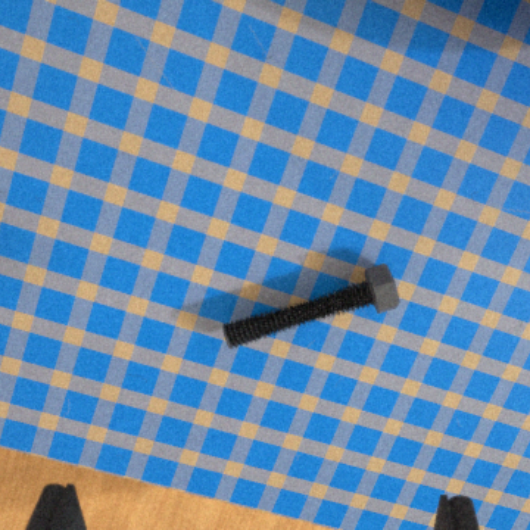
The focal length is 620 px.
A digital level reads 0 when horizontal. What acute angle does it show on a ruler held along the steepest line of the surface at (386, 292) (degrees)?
2 degrees
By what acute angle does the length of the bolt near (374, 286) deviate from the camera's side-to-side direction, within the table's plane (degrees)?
17 degrees
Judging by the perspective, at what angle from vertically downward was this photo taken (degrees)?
17 degrees
